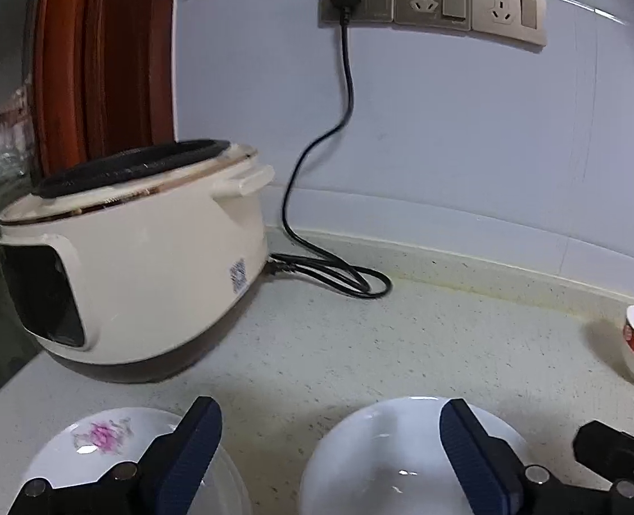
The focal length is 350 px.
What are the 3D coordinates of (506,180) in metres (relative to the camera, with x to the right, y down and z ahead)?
(0.212, -0.094, 0.348)

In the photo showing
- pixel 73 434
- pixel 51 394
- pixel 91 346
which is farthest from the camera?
pixel 51 394

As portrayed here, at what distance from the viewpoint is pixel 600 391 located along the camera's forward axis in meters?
0.234

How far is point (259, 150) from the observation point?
1.458ft

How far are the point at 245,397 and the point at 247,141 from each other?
333 millimetres

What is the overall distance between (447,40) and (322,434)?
404 mm

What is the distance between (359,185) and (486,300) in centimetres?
20.9

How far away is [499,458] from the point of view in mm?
68

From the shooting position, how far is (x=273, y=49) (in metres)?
0.383

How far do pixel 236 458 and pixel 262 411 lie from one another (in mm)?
46

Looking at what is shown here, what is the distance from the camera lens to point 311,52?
0.369 metres

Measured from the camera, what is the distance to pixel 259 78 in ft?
1.328

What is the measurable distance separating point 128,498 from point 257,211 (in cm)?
29.9

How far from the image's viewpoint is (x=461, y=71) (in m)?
0.319

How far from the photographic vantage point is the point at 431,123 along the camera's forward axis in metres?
0.357

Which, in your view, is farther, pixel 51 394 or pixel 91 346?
pixel 51 394

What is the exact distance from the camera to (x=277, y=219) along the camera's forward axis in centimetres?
46.9

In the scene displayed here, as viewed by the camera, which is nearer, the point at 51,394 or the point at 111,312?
the point at 111,312

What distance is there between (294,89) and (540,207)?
1.065ft

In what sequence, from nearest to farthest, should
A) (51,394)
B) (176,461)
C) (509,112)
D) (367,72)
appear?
(176,461)
(51,394)
(509,112)
(367,72)

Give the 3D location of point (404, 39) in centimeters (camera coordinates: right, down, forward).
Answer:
(9.3, -25.0, 32.7)

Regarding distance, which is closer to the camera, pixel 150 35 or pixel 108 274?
pixel 108 274

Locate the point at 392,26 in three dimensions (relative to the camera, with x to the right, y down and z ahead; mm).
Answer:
(81, -266, 324)
